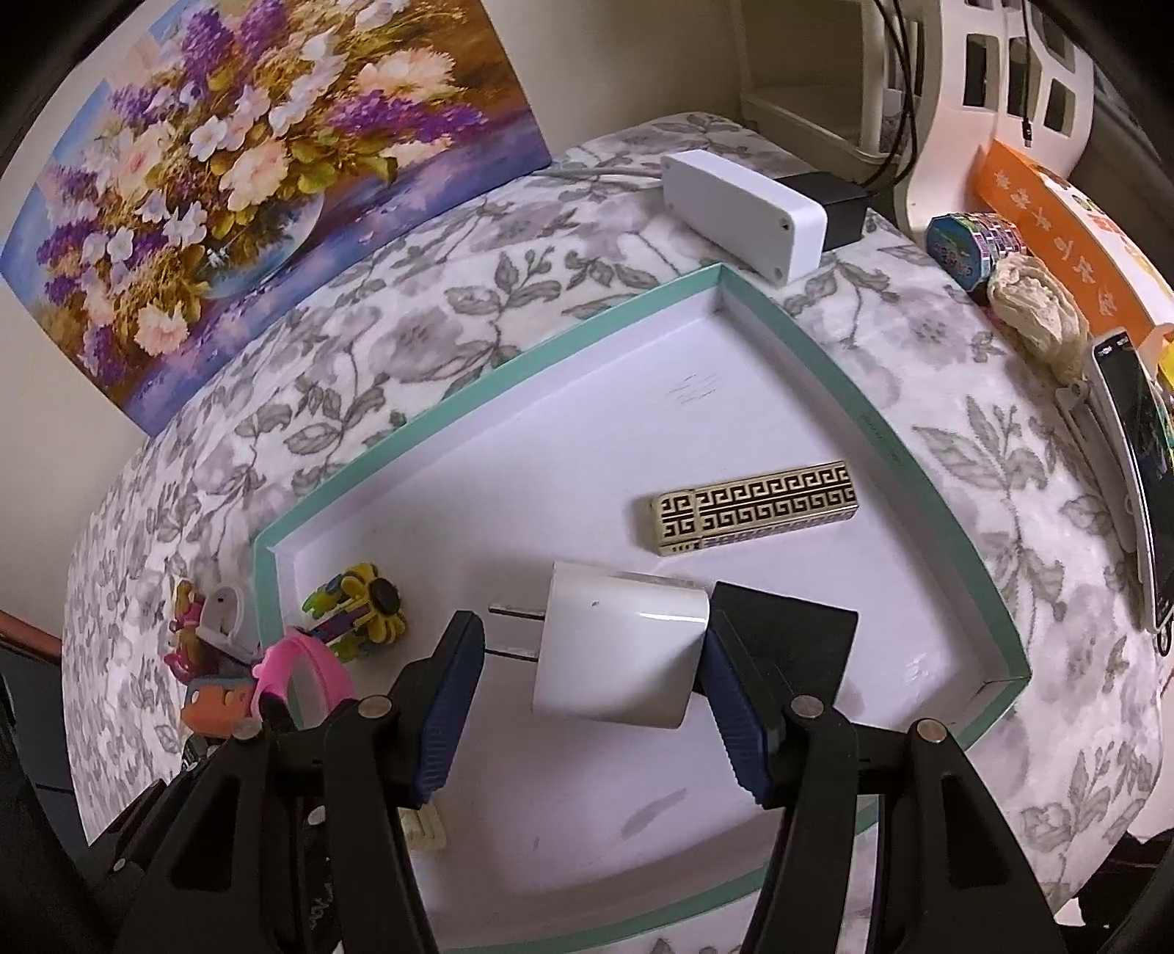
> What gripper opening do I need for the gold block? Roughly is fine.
23 millimeters
